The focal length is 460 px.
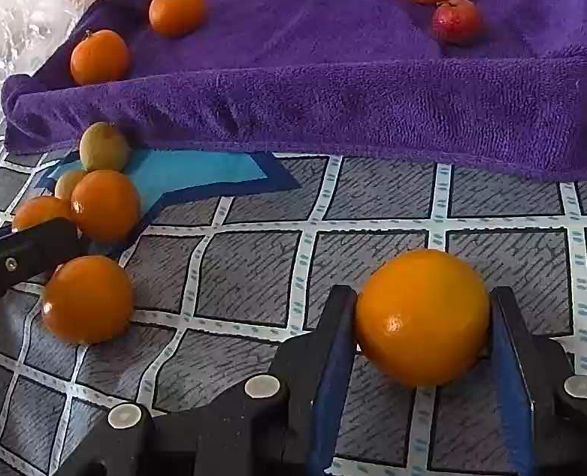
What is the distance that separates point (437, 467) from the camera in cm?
10.4

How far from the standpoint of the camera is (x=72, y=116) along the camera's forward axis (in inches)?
9.38

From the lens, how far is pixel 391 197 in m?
0.156

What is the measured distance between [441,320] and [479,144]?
7.5cm

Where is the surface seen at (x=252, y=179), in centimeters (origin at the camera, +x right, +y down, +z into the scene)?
(-1.7, -2.3, 18.8)

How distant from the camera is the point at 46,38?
14.90 inches

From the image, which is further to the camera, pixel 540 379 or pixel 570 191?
pixel 570 191

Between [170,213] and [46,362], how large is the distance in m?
0.085

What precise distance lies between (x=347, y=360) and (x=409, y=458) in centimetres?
3.4

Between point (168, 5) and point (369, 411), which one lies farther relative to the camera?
point (168, 5)

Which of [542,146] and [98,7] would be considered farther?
[98,7]

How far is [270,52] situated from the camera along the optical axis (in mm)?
236

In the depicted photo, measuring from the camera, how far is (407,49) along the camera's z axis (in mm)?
194

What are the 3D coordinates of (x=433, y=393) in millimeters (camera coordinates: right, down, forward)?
(35, 42, 114)

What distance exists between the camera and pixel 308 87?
0.524 feet

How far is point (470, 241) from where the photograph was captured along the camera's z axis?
13.3 cm

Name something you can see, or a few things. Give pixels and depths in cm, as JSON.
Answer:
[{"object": "smooth orange fruit", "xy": [422, 315], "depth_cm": 9.7}]

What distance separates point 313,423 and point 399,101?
0.111 metres
